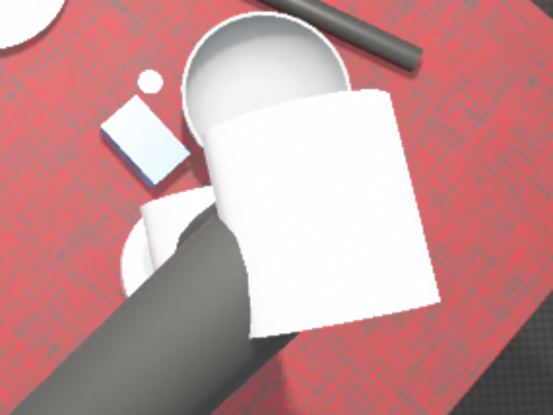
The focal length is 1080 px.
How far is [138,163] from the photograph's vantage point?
0.971 meters

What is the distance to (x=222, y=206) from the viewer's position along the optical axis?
58.0 cm

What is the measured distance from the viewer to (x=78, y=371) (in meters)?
0.596

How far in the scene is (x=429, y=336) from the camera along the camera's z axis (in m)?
1.043

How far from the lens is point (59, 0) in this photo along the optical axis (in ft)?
3.233

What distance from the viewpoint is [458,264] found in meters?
1.059
